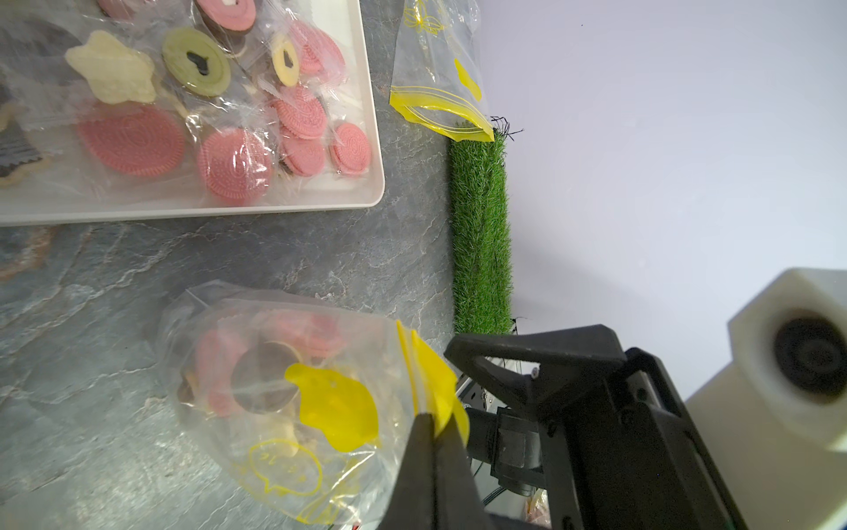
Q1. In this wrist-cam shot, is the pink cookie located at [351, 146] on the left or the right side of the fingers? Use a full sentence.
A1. The pink cookie located at [351, 146] is positioned to the gripper's left.

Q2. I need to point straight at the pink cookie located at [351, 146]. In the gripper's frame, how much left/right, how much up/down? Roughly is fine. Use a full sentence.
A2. The alignment correction needed for the pink cookie located at [351, 146] in gripper coordinates is 7 cm to the left and 5 cm up.

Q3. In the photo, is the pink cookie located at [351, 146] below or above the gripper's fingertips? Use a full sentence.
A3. In the photo, the pink cookie located at [351, 146] is above the gripper's fingertips.

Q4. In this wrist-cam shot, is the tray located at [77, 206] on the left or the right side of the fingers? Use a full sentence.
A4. The tray located at [77, 206] is positioned to the gripper's left.

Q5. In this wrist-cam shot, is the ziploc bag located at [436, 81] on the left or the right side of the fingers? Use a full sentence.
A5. The ziploc bag located at [436, 81] is positioned to the gripper's right.

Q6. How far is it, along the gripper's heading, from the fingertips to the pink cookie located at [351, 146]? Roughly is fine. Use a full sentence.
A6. In the gripper's forward direction, the gap from the tips to the pink cookie located at [351, 146] measures 25 cm.

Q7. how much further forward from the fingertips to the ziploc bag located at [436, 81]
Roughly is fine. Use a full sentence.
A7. To be level with the ziploc bag located at [436, 81], the gripper must still advance 36 cm.

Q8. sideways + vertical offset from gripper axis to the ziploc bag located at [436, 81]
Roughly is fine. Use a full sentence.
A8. In the gripper frame, pointing the fingers straight at the ziploc bag located at [436, 81] calls for a shift of 1 cm to the right and 11 cm up.

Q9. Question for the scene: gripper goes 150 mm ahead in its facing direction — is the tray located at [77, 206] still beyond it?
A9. No

